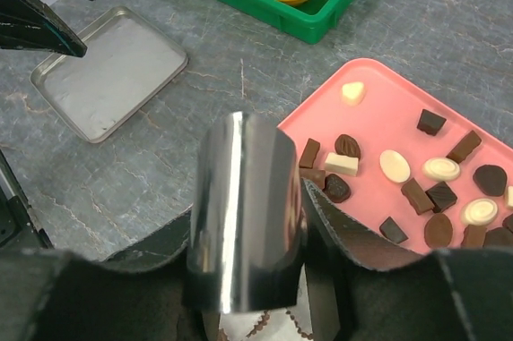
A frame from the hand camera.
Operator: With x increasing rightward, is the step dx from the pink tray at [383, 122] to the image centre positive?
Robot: no
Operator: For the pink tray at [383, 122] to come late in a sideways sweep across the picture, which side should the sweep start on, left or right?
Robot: left
